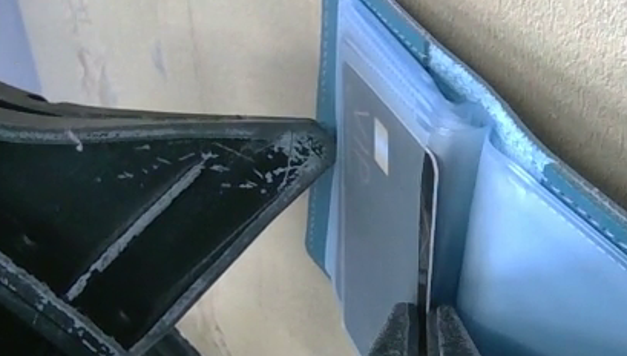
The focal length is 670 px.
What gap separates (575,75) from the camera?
12.2 cm

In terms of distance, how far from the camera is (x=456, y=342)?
0.110 meters

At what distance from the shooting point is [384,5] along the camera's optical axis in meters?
0.156

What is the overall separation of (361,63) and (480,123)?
1.74 inches

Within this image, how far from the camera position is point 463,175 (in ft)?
0.427

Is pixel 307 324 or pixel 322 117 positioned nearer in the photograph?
pixel 322 117

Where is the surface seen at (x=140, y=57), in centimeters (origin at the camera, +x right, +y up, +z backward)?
(-8.4, 5.9, -36.0)

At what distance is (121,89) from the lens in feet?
1.337

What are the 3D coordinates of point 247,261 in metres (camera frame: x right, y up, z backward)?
(-0.028, -0.037, -0.302)

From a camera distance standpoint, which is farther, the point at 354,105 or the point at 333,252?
the point at 333,252

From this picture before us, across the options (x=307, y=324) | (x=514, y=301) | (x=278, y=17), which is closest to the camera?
(x=514, y=301)

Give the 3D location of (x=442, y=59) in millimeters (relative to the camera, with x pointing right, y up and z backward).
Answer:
(27, 25, -139)

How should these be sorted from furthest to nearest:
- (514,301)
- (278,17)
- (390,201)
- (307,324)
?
(307,324) → (278,17) → (390,201) → (514,301)

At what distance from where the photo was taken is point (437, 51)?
0.459 ft

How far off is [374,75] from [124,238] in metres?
0.077

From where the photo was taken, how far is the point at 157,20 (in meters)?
0.322

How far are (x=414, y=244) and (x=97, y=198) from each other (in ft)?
0.278

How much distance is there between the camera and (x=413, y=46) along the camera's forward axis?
0.147 m

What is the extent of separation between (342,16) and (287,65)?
0.054m

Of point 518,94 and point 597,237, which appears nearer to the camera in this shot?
point 597,237

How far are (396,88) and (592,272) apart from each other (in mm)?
60

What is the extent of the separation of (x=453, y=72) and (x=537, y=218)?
37 mm

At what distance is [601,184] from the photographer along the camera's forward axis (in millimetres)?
121
